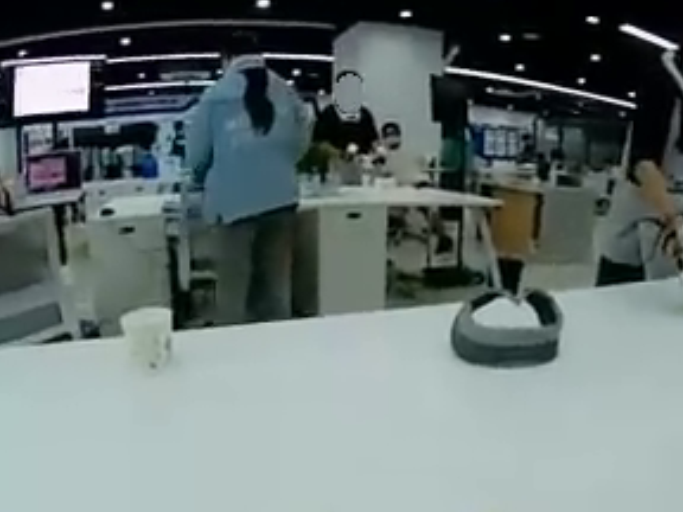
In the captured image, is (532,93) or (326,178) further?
(532,93)

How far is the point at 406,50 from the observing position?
5.292 metres

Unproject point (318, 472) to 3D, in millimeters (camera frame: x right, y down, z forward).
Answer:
(-24, 206, 446)

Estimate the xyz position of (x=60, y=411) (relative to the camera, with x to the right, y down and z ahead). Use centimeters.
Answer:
(-35.7, 18.5, 53.7)

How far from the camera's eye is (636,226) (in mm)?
1279

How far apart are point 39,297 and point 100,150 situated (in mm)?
4108

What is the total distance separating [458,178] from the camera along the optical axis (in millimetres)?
3801

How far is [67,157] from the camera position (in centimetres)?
239.6

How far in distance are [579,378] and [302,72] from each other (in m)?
5.536

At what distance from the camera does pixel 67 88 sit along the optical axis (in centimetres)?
226.1

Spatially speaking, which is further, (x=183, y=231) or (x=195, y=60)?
(x=195, y=60)

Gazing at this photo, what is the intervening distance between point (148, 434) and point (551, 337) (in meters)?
0.559

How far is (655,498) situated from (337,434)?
337 mm

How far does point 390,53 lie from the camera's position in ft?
17.347

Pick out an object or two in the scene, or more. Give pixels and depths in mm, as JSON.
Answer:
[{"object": "white bench", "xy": [316, 451], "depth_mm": 484}, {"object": "white cup", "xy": [148, 335], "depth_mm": 637}, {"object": "grey headset", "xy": [508, 340], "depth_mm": 674}]

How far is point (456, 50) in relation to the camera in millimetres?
5381

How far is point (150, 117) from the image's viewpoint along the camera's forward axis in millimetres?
5331

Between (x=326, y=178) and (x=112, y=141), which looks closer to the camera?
(x=326, y=178)
